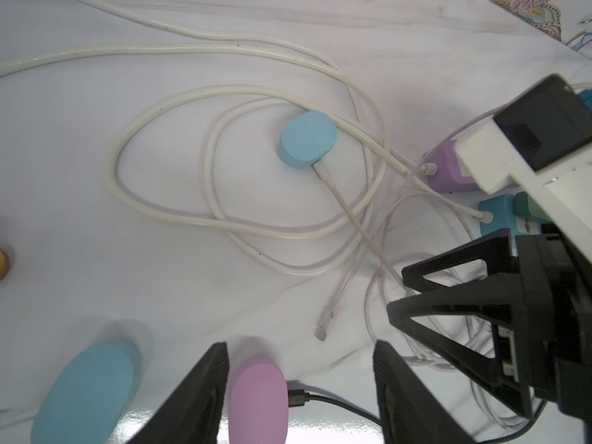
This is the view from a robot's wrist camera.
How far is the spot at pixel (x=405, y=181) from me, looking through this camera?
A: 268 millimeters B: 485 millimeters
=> A
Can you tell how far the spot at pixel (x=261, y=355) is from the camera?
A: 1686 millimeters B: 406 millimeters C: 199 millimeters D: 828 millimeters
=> C
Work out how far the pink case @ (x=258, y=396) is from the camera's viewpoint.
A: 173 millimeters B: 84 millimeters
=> A
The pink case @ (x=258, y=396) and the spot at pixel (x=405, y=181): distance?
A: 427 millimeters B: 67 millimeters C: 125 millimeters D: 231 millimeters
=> D
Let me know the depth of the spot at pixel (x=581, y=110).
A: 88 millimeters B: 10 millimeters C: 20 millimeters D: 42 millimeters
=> A
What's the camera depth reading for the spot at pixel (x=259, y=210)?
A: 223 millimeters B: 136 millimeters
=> A
